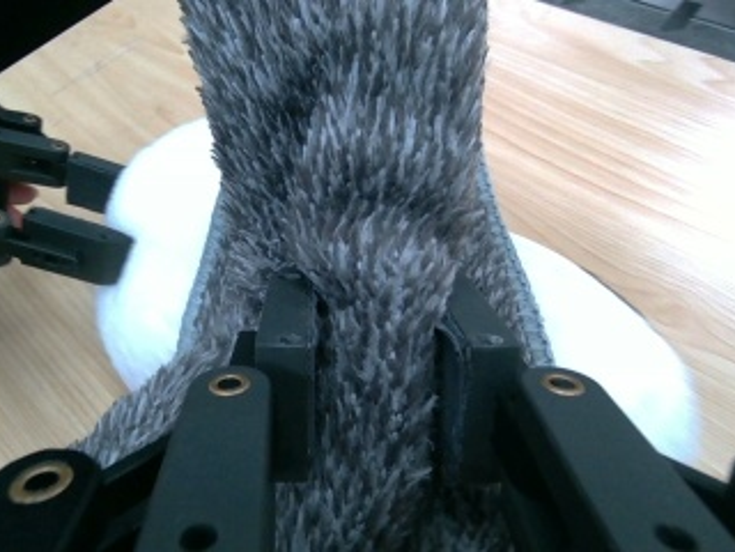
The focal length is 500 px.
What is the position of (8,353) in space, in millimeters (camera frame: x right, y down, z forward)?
(-202, 43, 263)

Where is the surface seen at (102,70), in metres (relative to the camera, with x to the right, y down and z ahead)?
(-0.218, -0.169, 0.391)

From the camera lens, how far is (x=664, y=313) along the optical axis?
0.819 ft

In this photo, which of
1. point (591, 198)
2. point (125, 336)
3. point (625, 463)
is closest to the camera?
point (625, 463)

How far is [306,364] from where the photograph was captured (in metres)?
0.073

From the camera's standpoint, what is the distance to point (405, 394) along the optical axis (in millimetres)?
80

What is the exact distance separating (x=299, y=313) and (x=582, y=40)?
14.22 inches

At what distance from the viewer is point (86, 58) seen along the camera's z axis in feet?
1.313

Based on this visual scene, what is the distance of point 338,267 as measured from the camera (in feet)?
0.273

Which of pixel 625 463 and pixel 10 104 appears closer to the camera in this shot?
pixel 625 463

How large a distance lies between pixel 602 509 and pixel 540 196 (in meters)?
0.259

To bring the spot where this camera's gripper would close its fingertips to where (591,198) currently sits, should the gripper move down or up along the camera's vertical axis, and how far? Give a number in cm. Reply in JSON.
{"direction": "up", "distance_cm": 4.9}

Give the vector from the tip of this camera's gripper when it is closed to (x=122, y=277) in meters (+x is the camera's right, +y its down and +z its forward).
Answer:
(-0.092, -0.006, 0.069)

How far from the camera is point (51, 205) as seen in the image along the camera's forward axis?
0.315 m

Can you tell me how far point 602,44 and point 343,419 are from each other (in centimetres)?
36.6

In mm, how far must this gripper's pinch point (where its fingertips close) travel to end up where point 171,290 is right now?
93

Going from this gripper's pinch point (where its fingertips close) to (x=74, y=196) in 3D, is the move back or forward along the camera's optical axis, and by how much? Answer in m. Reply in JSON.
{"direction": "forward", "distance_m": 0.101}

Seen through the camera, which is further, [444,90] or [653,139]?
[653,139]

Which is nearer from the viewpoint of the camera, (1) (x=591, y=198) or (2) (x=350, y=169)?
(2) (x=350, y=169)

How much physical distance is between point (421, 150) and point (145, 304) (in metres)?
0.132

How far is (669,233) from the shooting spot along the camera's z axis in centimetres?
27.3

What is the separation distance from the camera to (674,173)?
0.959 ft

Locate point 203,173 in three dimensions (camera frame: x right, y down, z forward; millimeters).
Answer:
(-63, -39, 187)

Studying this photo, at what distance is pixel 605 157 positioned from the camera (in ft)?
0.990

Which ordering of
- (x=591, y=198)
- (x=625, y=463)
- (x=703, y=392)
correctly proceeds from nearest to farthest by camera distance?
(x=625, y=463), (x=703, y=392), (x=591, y=198)

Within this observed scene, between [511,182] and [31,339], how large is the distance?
28.9cm

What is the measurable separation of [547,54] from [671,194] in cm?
13.4
